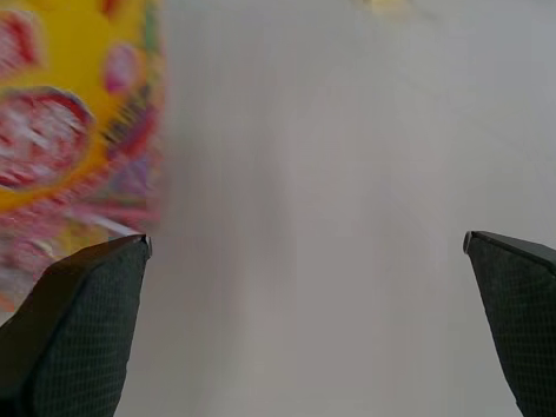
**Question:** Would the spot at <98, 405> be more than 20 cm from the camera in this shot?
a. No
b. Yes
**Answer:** a

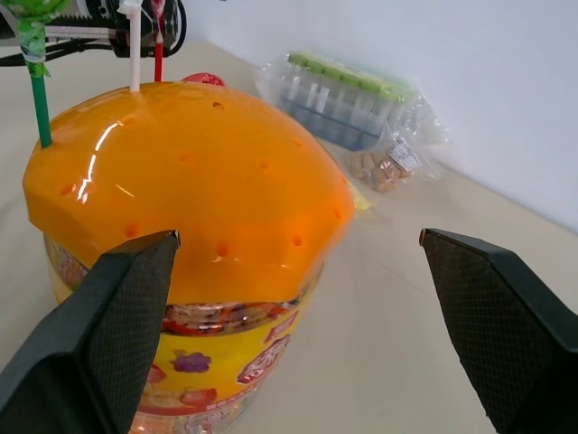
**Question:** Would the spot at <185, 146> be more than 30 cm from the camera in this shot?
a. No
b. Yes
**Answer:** a

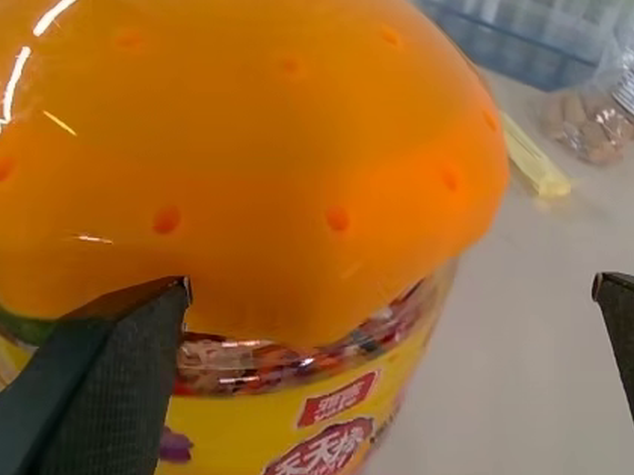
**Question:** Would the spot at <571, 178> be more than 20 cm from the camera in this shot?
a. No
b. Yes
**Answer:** b

